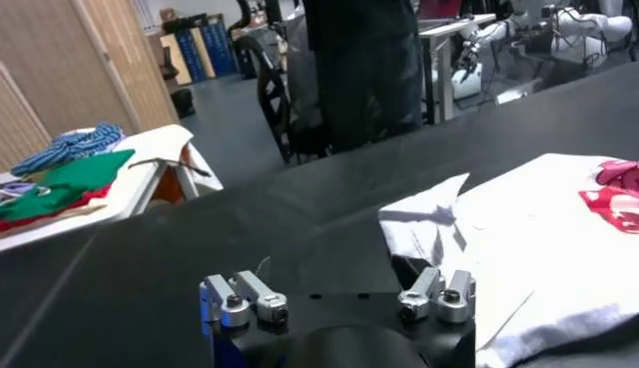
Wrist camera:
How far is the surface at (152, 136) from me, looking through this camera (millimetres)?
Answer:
1054 mm.
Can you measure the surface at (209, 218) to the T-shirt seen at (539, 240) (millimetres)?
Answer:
431 mm.
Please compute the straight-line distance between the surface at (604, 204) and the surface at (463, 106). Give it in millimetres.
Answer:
2627 mm.
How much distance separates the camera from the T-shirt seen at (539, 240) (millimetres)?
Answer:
294 mm.
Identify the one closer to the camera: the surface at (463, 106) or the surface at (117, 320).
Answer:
The surface at (117, 320).
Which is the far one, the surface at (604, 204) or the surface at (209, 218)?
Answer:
The surface at (209, 218).
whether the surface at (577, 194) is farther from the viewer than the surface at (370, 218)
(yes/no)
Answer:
No.
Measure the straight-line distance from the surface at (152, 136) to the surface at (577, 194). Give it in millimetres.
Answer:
1096 mm.
